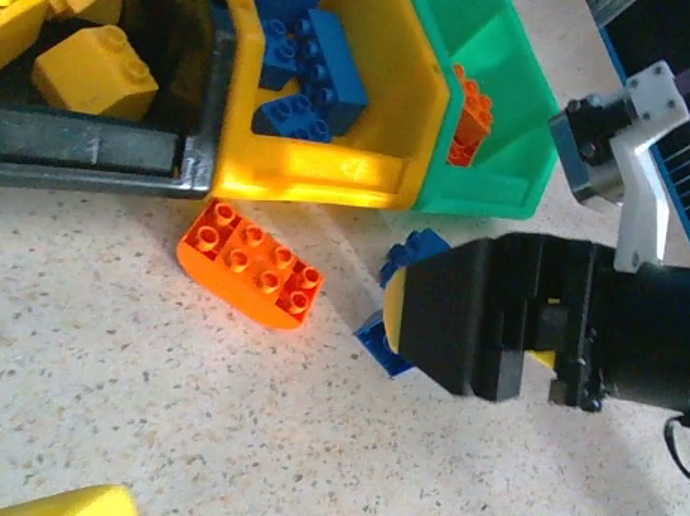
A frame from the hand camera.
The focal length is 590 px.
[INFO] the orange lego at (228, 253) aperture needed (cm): 3.5
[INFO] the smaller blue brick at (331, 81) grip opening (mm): 33
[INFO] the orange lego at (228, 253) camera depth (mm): 252
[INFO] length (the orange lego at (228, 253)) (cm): 6.1
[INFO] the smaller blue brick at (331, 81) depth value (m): 0.320
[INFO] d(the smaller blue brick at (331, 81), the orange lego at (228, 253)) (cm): 12.6
